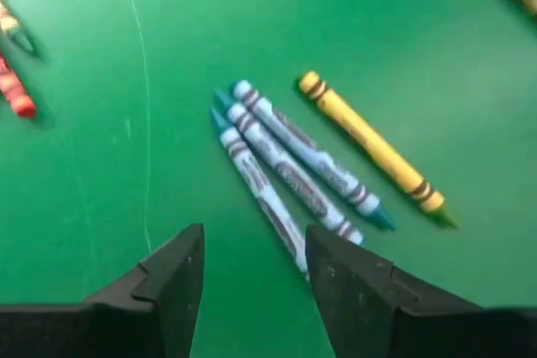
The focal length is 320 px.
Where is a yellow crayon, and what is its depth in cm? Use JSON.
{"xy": [372, 148], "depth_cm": 13.7}
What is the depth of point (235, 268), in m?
0.137
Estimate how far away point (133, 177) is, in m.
0.144
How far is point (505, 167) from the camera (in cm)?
14.0
